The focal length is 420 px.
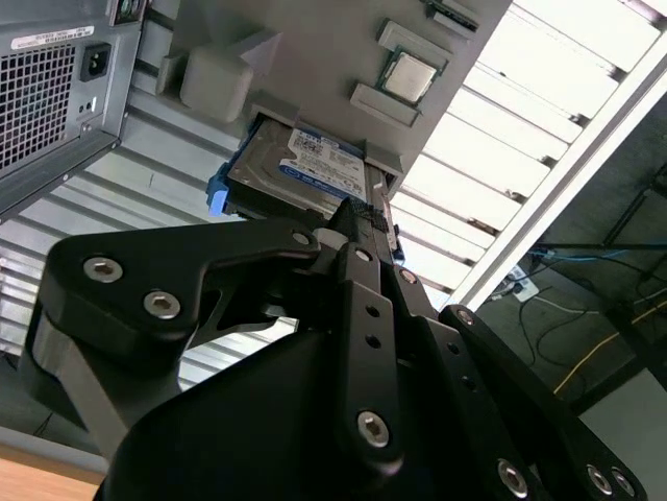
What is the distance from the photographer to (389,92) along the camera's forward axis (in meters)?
0.33

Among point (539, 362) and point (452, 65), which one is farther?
point (539, 362)

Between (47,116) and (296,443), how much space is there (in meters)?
0.30

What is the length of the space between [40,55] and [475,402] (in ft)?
0.94

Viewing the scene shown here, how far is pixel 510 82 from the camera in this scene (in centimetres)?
33.0

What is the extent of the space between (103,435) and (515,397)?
8.5cm

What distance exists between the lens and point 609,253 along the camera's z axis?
1.26 metres

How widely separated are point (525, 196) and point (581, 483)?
0.35 metres

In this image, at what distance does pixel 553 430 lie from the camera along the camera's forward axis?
0.281ft

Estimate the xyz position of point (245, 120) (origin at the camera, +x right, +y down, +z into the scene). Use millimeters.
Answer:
(-73, -108, 350)

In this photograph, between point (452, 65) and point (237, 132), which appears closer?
point (452, 65)

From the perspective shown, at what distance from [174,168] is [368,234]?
292 mm

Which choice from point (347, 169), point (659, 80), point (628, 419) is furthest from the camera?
point (628, 419)

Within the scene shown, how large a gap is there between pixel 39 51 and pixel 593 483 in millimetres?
309

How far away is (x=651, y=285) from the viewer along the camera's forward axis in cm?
137.2

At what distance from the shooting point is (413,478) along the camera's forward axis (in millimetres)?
66

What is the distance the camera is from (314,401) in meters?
0.07

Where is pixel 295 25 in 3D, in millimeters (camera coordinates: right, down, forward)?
(-27, -166, 307)

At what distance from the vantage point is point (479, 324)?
0.12 meters

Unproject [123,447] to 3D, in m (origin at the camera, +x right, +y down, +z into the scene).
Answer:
(-0.027, 0.026, 0.054)

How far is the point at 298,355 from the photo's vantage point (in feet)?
0.27

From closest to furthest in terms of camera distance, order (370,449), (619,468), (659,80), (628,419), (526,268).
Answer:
(370,449)
(619,468)
(659,80)
(526,268)
(628,419)

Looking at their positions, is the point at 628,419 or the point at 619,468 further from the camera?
the point at 628,419
